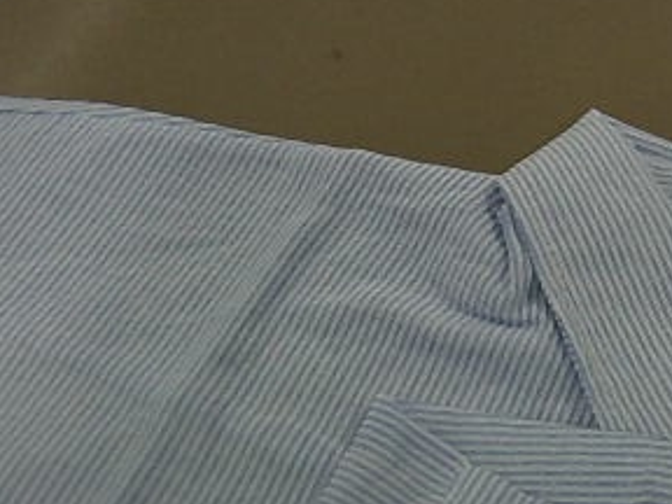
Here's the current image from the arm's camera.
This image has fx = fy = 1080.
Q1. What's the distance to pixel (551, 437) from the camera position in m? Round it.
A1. 0.27 metres, roughly.

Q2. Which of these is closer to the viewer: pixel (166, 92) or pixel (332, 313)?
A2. I'd say pixel (332, 313).

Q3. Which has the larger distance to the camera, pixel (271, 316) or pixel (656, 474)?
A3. Probably pixel (271, 316).

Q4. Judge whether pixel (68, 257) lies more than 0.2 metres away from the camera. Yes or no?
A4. Yes.

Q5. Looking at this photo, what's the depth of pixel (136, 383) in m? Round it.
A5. It's 0.28 metres away.

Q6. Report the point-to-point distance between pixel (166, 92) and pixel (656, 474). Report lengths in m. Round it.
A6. 0.19 metres

